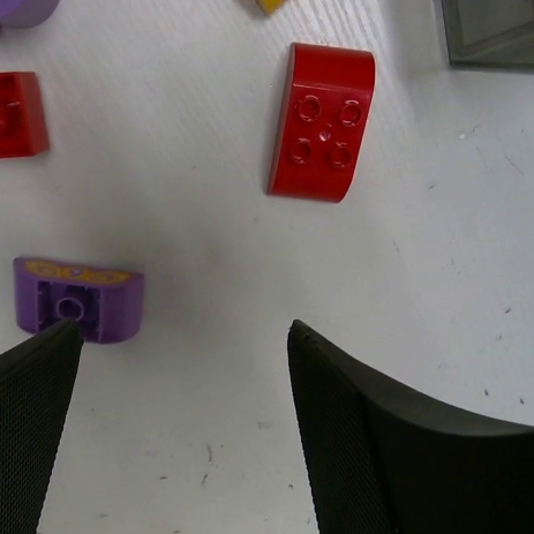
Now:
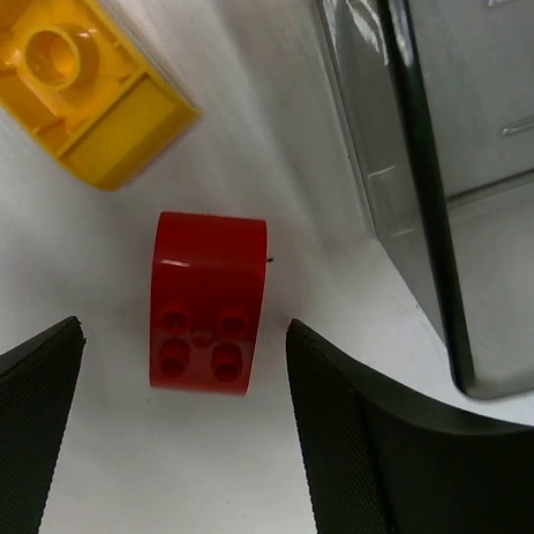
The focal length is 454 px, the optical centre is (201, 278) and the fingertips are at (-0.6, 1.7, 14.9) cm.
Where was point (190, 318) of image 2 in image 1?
[314, 121]
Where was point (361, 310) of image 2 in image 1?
[431, 134]
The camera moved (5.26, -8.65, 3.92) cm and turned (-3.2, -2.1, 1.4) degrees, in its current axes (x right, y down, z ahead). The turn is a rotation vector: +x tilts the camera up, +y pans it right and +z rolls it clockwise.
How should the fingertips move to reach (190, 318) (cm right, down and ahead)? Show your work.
Same point in image 1: (314, 121)
Lens distortion: small
With the camera's turn undone = (314, 121) rotated by (3.2, 2.1, -1.4) degrees = (330, 87)
Disparity in y = 87 - 318 = -231 px
Pixels from centre = 87 - 278 = -191 px
Depth = (focal length × move down - pixels from centre × move ahead) / disparity = (454 × (-8.65) - (-191) × 3.92) / (-231) = (-3927.1 - (-748.72)) / (-231) = -3178.38 / (-231) = 13.8 cm
Right of the camera = (x - centre x) × depth / focal length = (190 - 201) × 13.8 / 454 = -0.3 cm
Down from the camera = (y - centre y) × depth / focal length = (318 - 278) × 13.8 / 454 = 1.2 cm
From the fingertips = (right, down, depth) - fingertips = (-0.3, 1.2, 13.8) - (-0.6, 1.7, 14.9) = (0.3, -0.5, -1.1) cm
Is that point where the fingertips would close? maybe
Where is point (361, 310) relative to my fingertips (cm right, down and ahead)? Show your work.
Same point in image 1: (431, 134)
Lens distortion: small
With the camera's turn undone = (431, 134) rotated by (3.2, 2.1, -1.4) degrees = (453, 96)
Disparity in y = 96 - 310 = -214 px
Pixels from centre = 96 - 278 = -182 px
Depth = (focal length × move down - pixels from centre × move ahead) / disparity = (454 × (-8.65) - (-182) × 3.92) / (-214) = (-3927.1 - (-713.44)) / (-214) = -3213.66 / (-214) = 15.0 cm
Right of the camera = (x - centre x) × depth / focal length = (361 - 201) × 15.0 / 454 = 5.3 cm
Down from the camera = (y - centre y) × depth / focal length = (310 - 278) × 15.0 / 454 = 1.1 cm
From the fingertips = (right, down, depth) - fingertips = (5.3, 1.1, 15.0) - (-0.6, 1.7, 14.9) = (5.9, -0.6, 0.1) cm
Is that point where the fingertips would close? no
